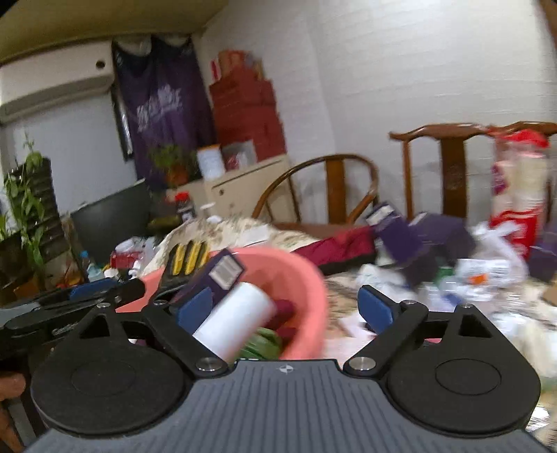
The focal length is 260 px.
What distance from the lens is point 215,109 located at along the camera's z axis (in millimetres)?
1445

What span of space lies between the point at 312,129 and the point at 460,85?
35.87 inches

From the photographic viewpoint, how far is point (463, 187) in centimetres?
80.3

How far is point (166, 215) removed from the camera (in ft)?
3.77

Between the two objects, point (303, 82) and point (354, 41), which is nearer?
point (354, 41)

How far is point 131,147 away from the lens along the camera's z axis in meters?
1.47

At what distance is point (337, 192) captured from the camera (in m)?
1.45

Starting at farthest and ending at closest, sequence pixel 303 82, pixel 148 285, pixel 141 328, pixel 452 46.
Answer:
pixel 303 82 → pixel 452 46 → pixel 148 285 → pixel 141 328

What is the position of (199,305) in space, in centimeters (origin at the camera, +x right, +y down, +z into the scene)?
(-4.1, 3.7, 11.2)

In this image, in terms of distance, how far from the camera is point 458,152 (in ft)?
2.54

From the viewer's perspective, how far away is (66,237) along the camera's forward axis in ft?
2.37

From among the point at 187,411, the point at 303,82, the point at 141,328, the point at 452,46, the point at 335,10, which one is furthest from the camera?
the point at 303,82

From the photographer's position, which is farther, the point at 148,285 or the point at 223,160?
the point at 223,160

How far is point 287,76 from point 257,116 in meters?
0.35

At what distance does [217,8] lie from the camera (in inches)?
54.72

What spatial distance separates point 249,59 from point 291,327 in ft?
5.28

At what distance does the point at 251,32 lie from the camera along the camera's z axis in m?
1.43

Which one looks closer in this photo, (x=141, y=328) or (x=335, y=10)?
(x=141, y=328)

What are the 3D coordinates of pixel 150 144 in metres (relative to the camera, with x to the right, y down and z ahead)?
(-0.907, -0.537, 1.497)

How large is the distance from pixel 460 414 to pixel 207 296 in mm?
115

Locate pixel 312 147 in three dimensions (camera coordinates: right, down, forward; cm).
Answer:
(15.6, -48.5, 157.0)

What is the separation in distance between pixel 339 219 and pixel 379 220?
1.04m

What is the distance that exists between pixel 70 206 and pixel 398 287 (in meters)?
1.71
